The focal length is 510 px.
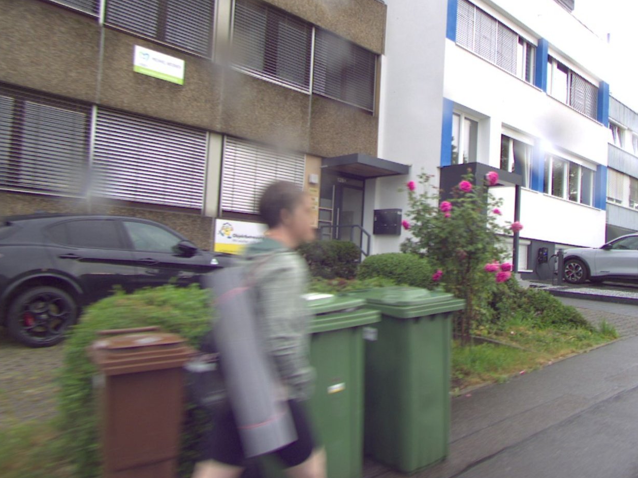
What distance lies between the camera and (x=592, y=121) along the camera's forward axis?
18573 mm

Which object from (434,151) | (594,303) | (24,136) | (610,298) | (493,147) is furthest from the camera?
(493,147)

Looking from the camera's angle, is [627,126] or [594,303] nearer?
[594,303]

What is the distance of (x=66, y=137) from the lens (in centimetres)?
957

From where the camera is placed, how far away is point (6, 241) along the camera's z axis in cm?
634

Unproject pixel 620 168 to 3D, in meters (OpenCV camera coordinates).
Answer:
(17.85, -4.00, 29.48)

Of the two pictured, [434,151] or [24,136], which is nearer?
[24,136]

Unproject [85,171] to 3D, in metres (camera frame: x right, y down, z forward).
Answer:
(-4.32, -1.20, 9.74)

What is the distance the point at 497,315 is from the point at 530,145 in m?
10.4

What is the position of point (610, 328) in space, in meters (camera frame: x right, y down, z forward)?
(4.32, 1.28, 7.39)

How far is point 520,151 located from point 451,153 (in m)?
4.91

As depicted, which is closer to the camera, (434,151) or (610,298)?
(610,298)

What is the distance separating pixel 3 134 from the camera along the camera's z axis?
8940 mm

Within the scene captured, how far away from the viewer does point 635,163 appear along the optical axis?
30689 mm

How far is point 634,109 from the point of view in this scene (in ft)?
101

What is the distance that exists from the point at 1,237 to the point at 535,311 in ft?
24.3

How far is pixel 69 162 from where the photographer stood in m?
9.58

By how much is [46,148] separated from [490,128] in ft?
36.3

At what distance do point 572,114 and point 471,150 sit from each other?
5.45m

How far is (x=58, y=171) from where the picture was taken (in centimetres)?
949

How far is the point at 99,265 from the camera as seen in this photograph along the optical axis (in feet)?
22.6

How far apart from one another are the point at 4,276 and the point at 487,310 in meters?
6.37

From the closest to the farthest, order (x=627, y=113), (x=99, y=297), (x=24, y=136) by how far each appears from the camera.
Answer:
1. (x=99, y=297)
2. (x=24, y=136)
3. (x=627, y=113)
